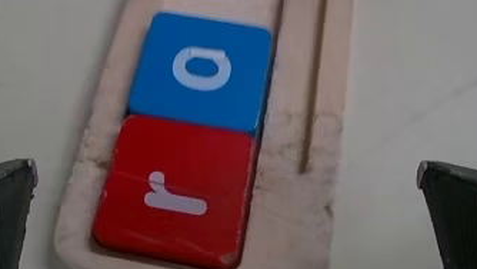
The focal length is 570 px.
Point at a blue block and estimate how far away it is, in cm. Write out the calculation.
Pixel: (202, 73)
Edges: (140, 60), (267, 82)
Size in the image = √((267 - 140)² + (82 - 60)²) = 129 px
Physical size ≈ 3.4 cm
Depth = focal length · physical size / size in the image = 570 · 3.4 / 129 = 15.0 cm
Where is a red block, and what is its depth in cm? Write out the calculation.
Pixel: (173, 202)
Edges: (109, 178), (247, 205)
Size in the image = √((247 - 109)² + (205 - 178)²) = 141 px
Physical size ≈ 3.3 cm
Depth = focal length · physical size / size in the image = 570 · 3.3 / 141 = 13.3 cm
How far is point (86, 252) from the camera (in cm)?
12.9
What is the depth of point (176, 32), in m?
0.15
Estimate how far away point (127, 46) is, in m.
0.16
